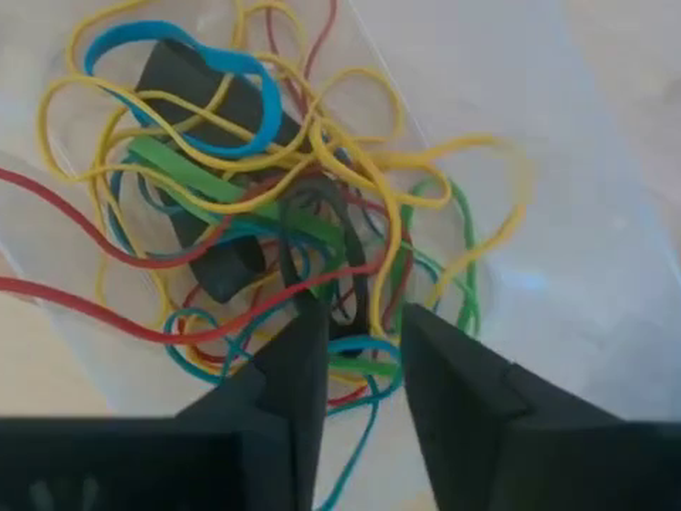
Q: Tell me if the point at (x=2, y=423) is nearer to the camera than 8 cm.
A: Yes.
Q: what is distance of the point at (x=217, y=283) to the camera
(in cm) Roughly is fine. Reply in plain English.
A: The point at (x=217, y=283) appears at a camera distance of 15 cm.
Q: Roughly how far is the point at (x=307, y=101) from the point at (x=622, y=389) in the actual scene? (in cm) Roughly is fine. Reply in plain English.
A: The point at (x=307, y=101) and the point at (x=622, y=389) are 17 cm apart.
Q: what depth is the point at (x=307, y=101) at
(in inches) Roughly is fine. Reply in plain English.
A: In camera coordinates, the point at (x=307, y=101) has a depth of 6 in.
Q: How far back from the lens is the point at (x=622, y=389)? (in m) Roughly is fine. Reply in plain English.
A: From where the picture was taken, the point at (x=622, y=389) is about 0.20 m away.
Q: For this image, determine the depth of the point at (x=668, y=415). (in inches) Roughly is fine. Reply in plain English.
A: The distance between the lens and the point at (x=668, y=415) is 8 in.
